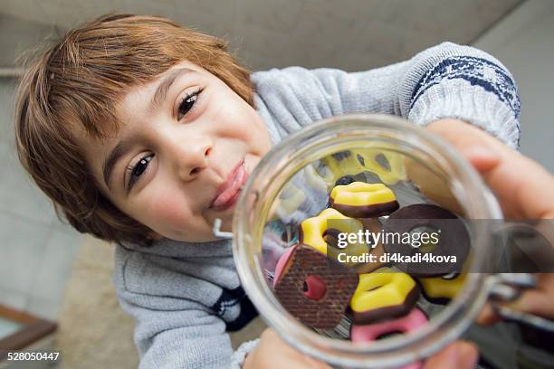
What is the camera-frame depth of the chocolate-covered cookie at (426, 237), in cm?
26.5
